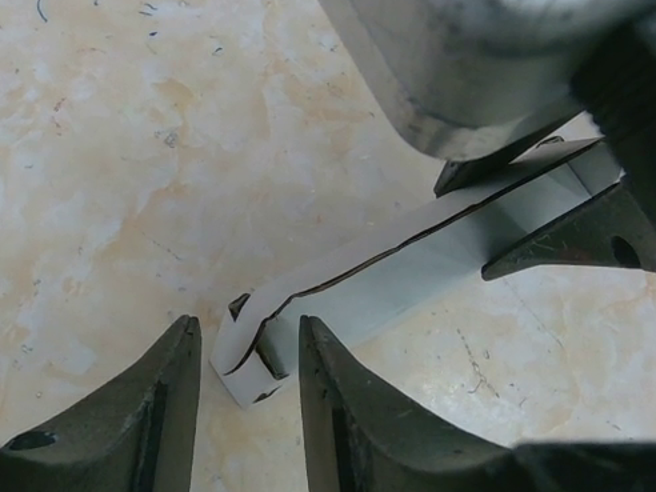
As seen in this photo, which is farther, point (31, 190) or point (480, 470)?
point (31, 190)

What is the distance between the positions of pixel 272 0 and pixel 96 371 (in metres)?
0.213

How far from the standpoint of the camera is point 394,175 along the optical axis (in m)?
0.286

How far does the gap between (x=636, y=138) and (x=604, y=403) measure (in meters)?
0.255

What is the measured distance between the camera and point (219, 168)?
266 mm

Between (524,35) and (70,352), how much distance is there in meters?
0.223

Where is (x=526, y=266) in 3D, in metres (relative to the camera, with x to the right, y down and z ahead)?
(0.056, 0.006, 0.174)

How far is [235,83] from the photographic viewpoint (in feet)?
0.937

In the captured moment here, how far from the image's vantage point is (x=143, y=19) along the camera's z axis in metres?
0.288

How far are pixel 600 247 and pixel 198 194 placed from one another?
17.3cm

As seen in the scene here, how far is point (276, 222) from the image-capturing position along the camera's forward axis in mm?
262

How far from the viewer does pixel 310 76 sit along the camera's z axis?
0.297 m

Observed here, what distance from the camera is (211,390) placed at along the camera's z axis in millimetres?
228

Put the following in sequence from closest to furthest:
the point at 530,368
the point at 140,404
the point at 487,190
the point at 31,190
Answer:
the point at 140,404, the point at 487,190, the point at 31,190, the point at 530,368

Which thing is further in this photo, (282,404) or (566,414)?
(566,414)

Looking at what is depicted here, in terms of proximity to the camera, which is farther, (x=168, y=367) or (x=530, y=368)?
(x=530, y=368)

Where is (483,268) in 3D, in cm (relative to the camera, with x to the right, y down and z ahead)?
(4.7, 0.7, 18.6)

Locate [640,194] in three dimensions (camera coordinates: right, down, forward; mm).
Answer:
(23, -4, 46)

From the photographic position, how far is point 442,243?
173 mm

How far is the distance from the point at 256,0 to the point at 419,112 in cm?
28.8

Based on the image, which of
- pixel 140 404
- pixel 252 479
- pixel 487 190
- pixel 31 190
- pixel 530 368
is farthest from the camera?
pixel 530 368

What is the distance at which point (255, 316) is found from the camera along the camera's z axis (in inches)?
6.22

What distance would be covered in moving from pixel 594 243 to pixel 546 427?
0.146 m
